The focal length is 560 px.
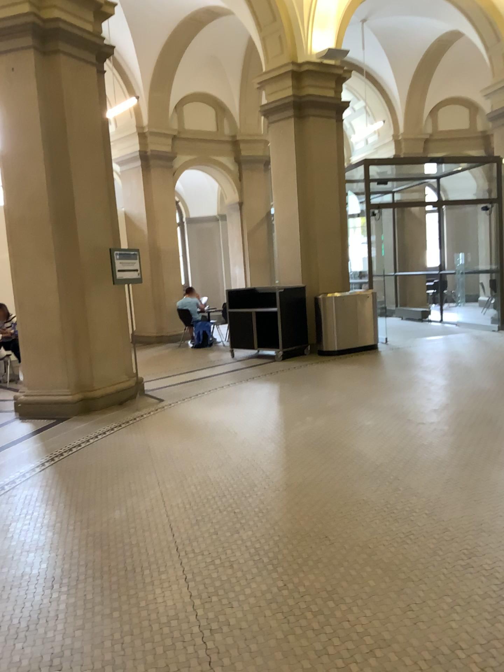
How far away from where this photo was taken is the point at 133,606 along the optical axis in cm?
250

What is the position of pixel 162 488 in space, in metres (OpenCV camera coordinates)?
(-0.62, 1.06, 3.84)

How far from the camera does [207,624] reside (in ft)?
7.66

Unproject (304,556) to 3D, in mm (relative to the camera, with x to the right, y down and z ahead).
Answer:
(259, 1120, 2822)

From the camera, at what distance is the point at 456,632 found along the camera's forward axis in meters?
2.18

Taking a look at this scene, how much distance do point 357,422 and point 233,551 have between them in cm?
232

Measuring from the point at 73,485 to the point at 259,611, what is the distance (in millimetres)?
2064

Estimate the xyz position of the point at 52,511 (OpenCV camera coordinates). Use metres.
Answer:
(-1.28, 1.13, 3.57)

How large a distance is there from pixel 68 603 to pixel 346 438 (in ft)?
8.61

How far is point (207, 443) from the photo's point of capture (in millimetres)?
4770

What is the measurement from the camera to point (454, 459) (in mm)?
3967

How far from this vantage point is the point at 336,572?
2.66 metres

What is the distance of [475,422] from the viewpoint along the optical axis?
15.4 ft

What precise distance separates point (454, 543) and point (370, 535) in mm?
422

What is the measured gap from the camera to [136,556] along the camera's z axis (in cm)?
294

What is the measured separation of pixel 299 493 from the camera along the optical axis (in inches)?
142
